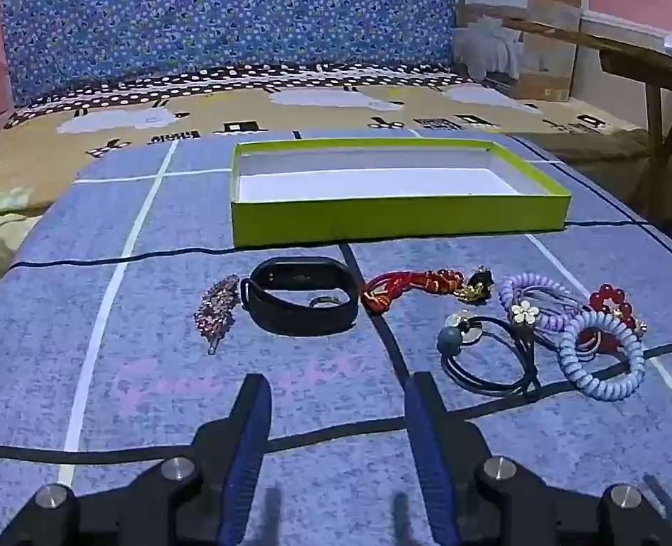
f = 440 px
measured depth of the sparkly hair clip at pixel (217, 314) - 23.6 cm.
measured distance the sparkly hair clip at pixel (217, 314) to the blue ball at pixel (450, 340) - 12.7 cm.
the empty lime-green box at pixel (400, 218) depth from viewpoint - 30.9 cm.
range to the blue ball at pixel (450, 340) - 21.8 cm.
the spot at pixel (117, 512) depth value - 6.7 cm.
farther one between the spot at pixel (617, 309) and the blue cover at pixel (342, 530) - The spot at pixel (617, 309).
